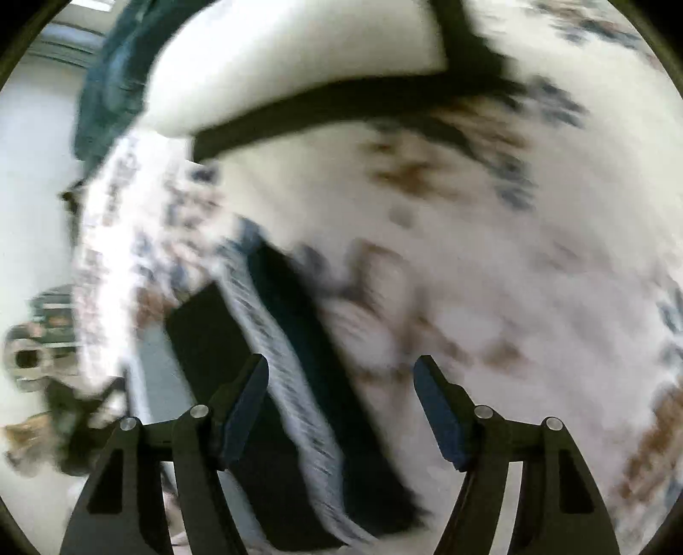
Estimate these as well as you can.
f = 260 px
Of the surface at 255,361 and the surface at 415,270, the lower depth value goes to the surface at 255,361.
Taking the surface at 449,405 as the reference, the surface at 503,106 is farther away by 1.9 inches.
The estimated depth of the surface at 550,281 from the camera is 4.6 inches.
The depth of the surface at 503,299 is 5.1 inches.
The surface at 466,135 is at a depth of 5.3 inches.
